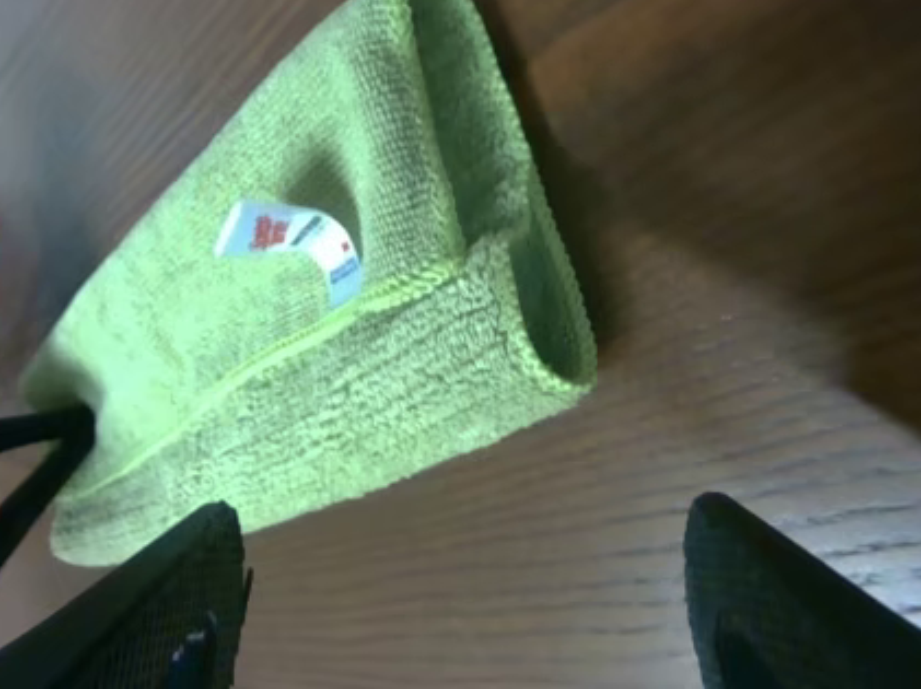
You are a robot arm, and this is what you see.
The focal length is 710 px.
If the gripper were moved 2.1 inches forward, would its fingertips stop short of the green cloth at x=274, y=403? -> Yes
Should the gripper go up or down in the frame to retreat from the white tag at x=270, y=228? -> down
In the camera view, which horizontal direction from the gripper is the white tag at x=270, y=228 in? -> left
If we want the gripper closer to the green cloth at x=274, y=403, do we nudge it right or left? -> left
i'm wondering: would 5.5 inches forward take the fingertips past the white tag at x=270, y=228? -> Yes
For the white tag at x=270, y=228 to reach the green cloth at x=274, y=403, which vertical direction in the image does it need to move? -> down
